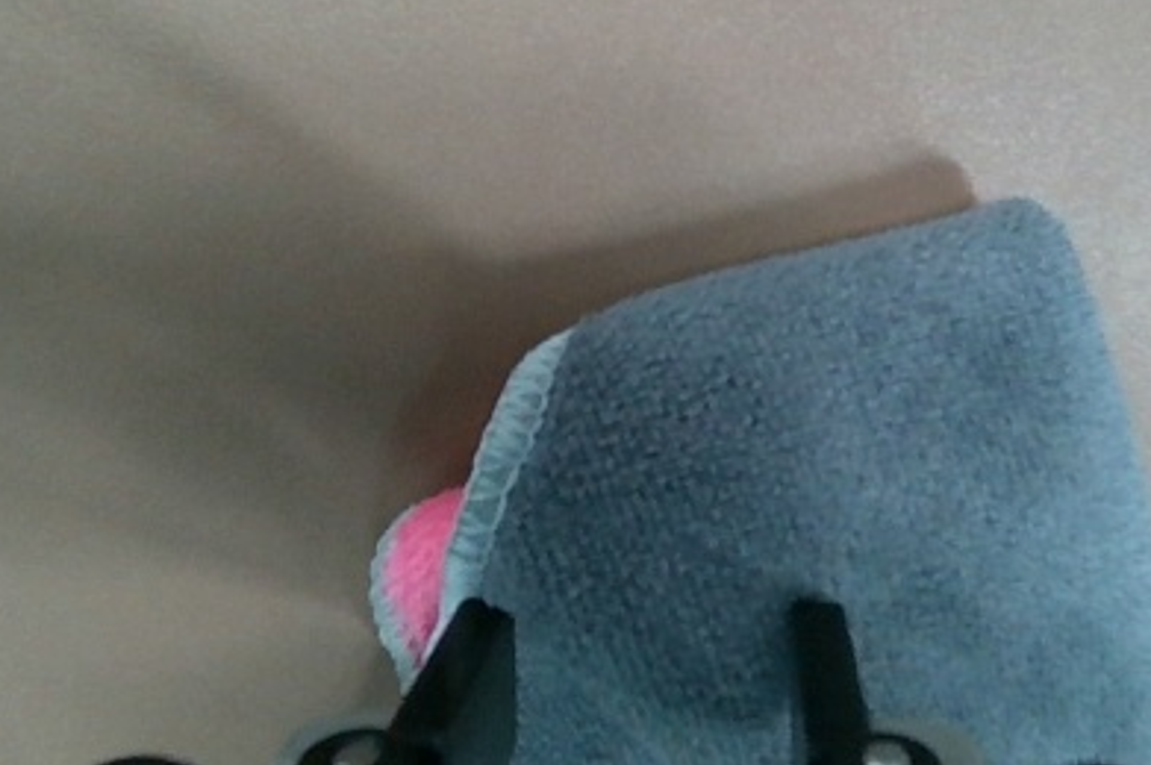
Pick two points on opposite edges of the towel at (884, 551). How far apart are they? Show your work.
Physical size ≈ 11.3 cm
Endpoints: (399, 662), (1146, 492)
Size in pixels = √((1146 − 399)² + (662 − 492)²) = 766 px
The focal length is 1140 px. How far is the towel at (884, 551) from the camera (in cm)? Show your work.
Distance from the camera = focal length × physical size / size in pixels = 1140 × 11.3 / 766 = 16.8 cm
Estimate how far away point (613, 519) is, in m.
0.146
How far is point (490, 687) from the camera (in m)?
0.143
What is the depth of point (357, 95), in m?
0.150
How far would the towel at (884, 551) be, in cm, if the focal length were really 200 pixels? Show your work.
Distance from the camera = focal length × physical size / size in pixels = 200 × 11.3 / 766 = 3.0 cm
